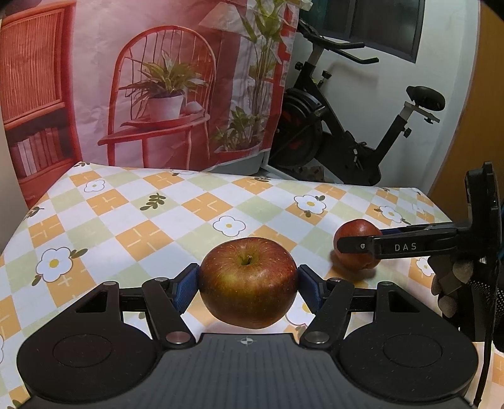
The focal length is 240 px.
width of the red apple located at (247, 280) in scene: 5.9 cm
